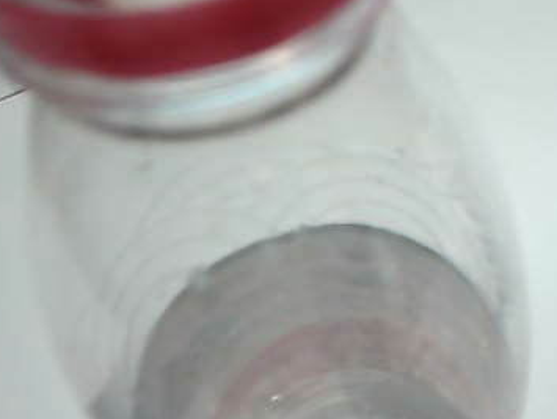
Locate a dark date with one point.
No dark date in view
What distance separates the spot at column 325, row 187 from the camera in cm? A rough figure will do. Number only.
31
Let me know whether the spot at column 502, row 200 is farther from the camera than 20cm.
Yes
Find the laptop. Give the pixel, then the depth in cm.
Laptop not visible
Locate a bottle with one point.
column 297, row 352
